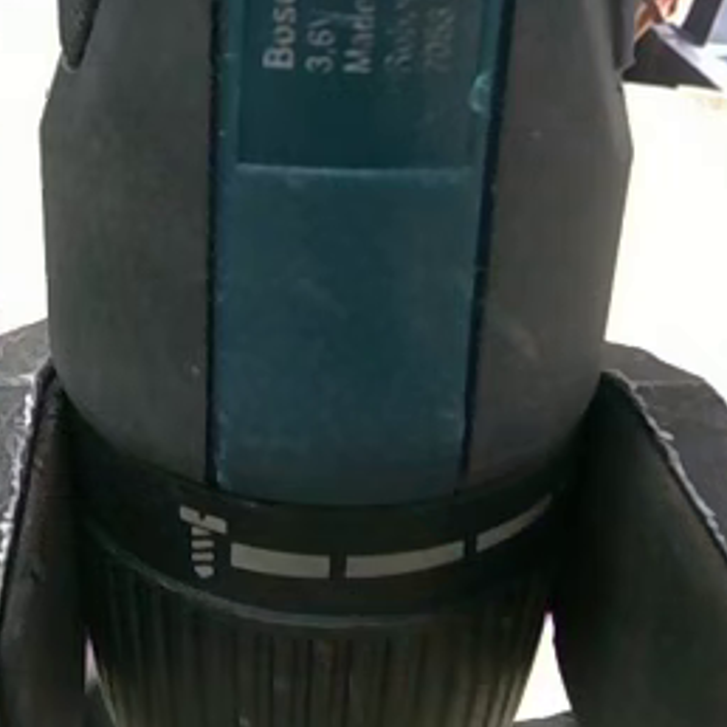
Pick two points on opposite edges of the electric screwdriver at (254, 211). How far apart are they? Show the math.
Real size: about 3.6 cm
Endpoints: (46, 211), (621, 211)
Apparent size = 621 - 46 = 575 px
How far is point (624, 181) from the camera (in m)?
0.069
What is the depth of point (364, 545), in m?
0.068
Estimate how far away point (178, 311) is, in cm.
6.6
